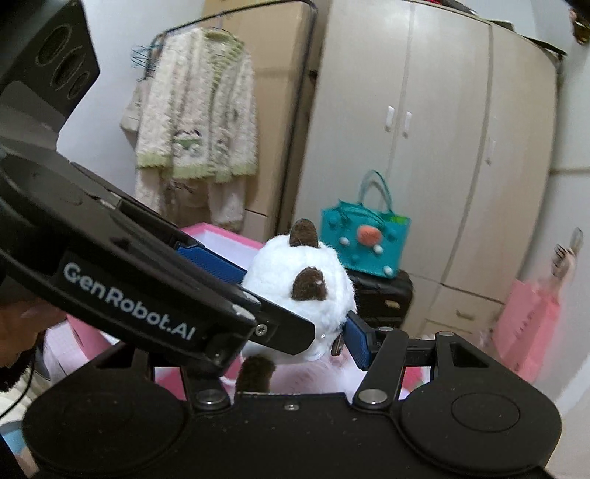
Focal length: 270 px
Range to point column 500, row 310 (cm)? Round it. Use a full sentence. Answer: Point column 500, row 310 is at a depth of 98 cm.
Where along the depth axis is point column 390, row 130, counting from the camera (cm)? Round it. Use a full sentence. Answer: Point column 390, row 130 appears at a camera distance of 94 cm.
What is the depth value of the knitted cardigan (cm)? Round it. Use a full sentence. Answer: The distance between the lens and the knitted cardigan is 93 cm.
